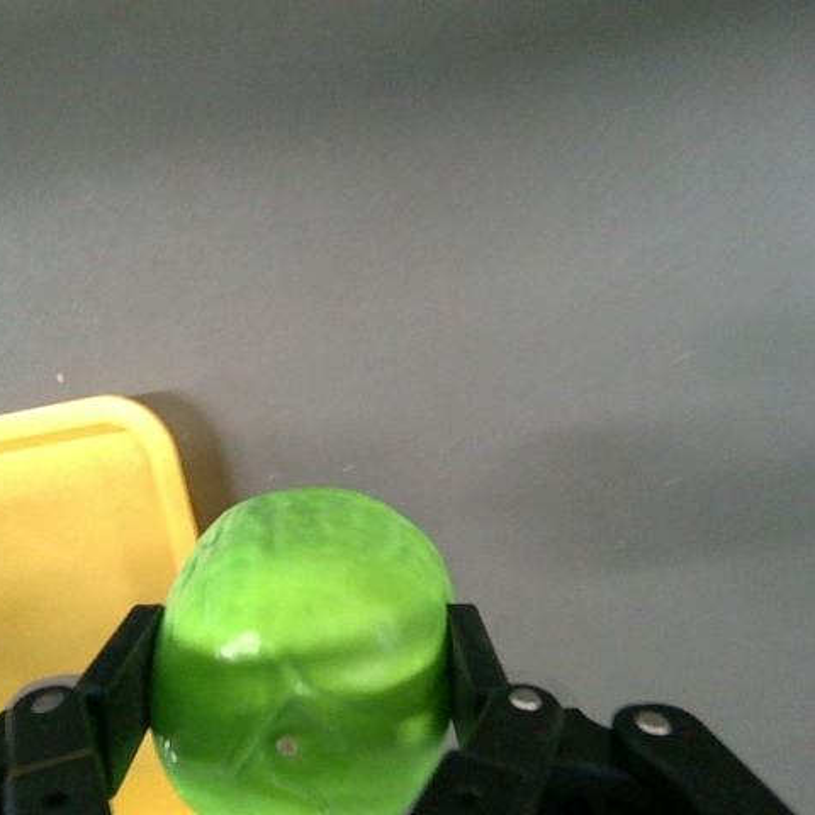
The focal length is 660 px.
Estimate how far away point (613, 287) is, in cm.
31.5
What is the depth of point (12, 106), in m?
0.344
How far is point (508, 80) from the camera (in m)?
0.306
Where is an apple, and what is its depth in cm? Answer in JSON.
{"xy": [304, 646], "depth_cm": 12.3}
